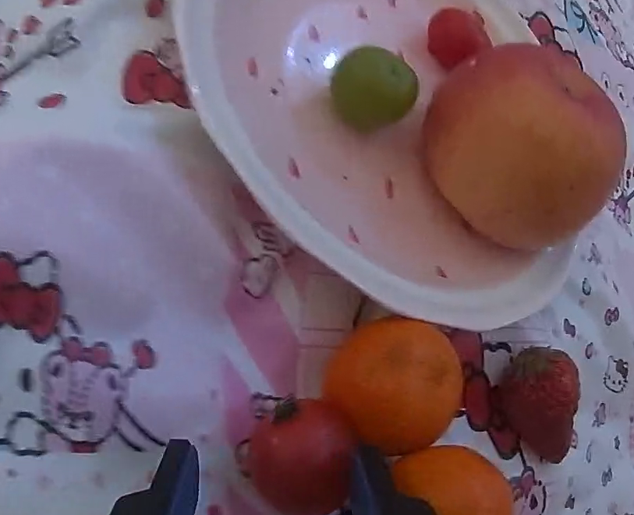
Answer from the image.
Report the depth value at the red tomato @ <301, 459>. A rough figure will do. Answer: Approximately 11 cm
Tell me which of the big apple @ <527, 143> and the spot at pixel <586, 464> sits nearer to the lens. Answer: The big apple @ <527, 143>
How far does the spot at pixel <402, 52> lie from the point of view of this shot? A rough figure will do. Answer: Approximately 21 cm
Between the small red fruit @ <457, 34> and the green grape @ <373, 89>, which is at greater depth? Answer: The small red fruit
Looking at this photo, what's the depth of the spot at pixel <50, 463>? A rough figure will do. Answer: Approximately 10 cm
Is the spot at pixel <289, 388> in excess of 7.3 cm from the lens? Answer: Yes
